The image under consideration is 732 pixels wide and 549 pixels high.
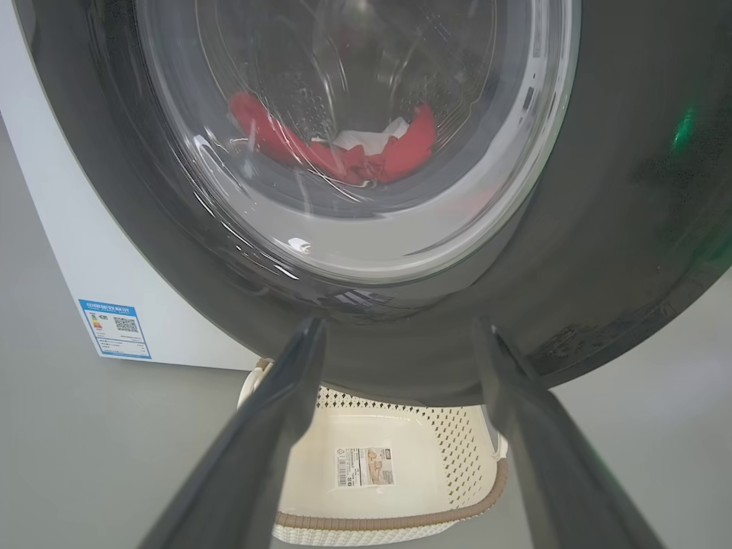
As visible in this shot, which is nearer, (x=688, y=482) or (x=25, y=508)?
(x=25, y=508)

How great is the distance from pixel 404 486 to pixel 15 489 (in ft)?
1.494

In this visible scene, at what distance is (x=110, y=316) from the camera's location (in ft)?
1.651

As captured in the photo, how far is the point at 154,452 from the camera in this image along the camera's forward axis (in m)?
0.491

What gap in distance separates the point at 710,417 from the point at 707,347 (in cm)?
24.8

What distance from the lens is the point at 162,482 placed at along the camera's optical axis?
468 mm

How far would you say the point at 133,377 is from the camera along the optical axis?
56.3 centimetres

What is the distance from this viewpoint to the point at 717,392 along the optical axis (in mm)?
717

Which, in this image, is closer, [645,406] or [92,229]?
[92,229]

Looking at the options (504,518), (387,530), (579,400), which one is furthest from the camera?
(579,400)

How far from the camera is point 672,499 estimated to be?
0.528 m

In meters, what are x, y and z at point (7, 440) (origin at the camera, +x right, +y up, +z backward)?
(-0.438, -0.203, -0.469)

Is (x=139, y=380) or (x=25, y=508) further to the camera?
(x=139, y=380)

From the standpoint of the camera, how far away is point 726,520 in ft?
1.672

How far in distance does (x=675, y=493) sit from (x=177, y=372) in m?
0.802

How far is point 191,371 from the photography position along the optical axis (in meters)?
0.584

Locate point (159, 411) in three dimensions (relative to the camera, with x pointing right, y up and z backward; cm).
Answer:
(-28.1, -18.8, -53.1)

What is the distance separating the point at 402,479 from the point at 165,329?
377 millimetres

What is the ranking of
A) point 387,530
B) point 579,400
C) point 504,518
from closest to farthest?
point 387,530, point 504,518, point 579,400

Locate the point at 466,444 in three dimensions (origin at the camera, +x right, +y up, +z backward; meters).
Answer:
(0.132, -0.224, -0.476)

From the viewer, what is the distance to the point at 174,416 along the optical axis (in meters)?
0.529

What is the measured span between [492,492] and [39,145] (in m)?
0.558

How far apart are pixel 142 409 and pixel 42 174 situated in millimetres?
323
